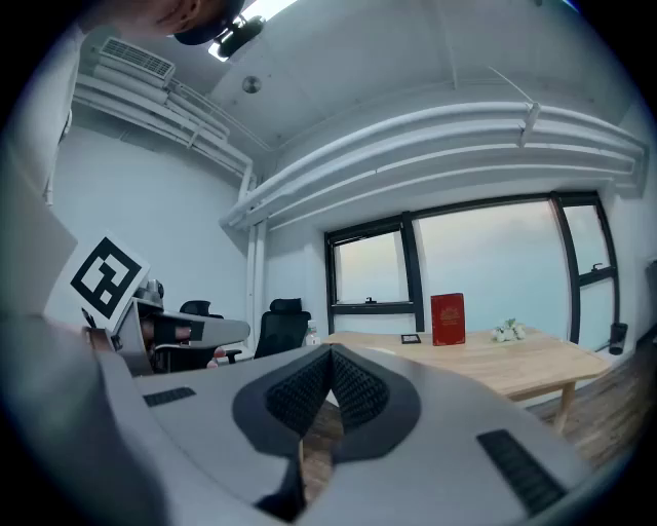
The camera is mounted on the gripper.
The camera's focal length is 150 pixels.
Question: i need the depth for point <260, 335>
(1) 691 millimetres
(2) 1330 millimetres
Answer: 2

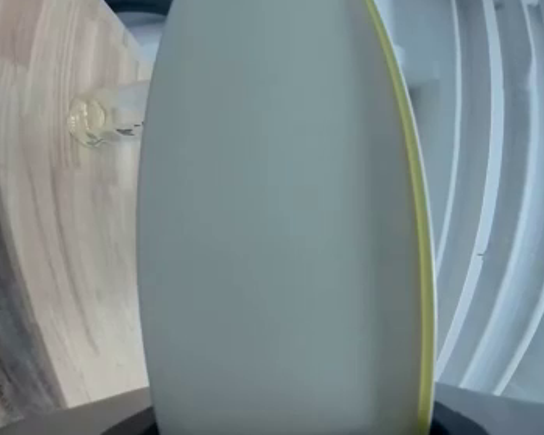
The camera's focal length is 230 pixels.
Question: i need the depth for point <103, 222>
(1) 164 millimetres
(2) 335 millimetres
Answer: 2

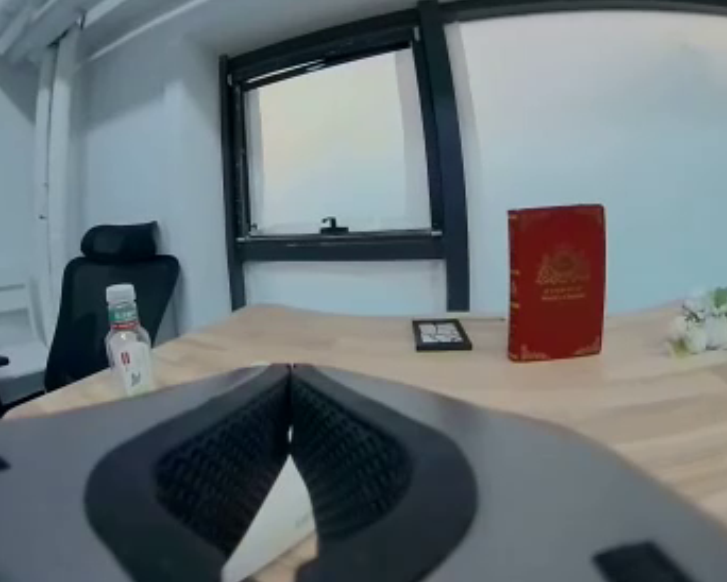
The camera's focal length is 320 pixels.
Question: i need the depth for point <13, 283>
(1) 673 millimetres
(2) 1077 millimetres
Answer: 2

